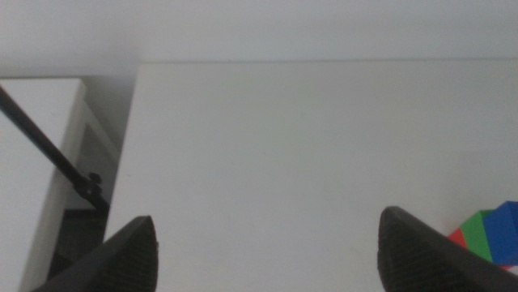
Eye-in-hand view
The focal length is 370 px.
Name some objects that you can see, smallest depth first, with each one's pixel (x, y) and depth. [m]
1. blue block: [500, 225], 0.381 m
2. green block: [473, 232], 0.422 m
3. black metal pole: [90, 189], 0.601 m

